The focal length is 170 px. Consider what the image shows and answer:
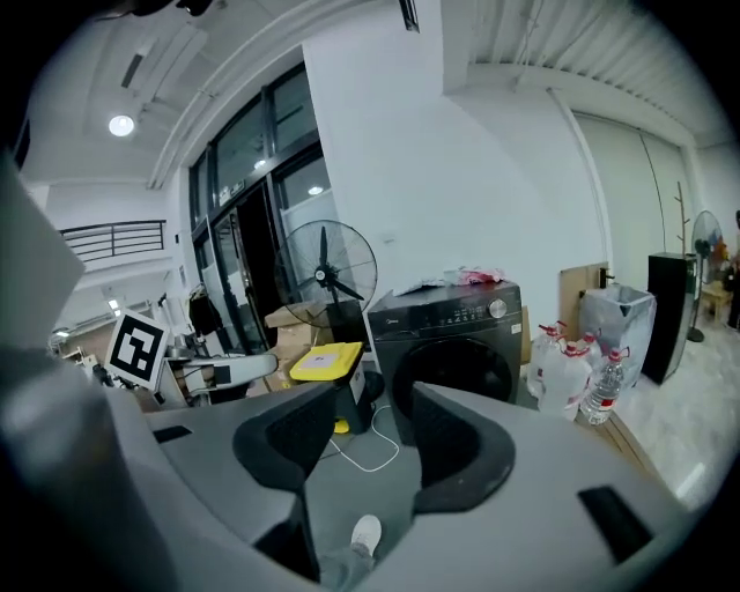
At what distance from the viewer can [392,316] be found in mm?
653

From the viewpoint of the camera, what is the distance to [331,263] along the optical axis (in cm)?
121.1

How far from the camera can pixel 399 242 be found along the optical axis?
1296 millimetres

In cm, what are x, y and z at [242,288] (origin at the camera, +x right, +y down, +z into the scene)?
(-202.9, -14.4, 237.0)

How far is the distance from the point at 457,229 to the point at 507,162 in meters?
0.688

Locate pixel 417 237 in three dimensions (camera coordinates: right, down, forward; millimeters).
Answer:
(344, -451, 1250)

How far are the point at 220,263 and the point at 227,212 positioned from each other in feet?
2.871

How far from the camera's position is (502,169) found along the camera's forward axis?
3.086 feet

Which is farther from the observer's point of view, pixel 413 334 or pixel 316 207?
pixel 316 207

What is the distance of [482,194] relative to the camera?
3.400 ft

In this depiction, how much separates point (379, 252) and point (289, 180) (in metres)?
1.584

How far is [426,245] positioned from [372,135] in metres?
1.031

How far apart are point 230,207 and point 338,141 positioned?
2.019 metres

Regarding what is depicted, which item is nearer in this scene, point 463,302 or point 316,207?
point 463,302

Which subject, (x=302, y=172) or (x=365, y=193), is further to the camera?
(x=302, y=172)

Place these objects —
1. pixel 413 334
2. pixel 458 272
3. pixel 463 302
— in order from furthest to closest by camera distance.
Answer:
pixel 458 272
pixel 413 334
pixel 463 302

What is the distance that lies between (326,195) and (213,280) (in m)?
2.694

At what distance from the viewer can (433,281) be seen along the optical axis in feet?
2.744

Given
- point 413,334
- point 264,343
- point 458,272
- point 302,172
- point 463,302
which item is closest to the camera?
point 463,302

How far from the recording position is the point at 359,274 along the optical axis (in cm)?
120.9

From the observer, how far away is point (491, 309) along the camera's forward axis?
1.702 ft

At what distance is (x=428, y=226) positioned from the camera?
1207 millimetres

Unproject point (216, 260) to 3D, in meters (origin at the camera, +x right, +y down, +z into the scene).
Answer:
(-2.638, -0.629, 2.366)
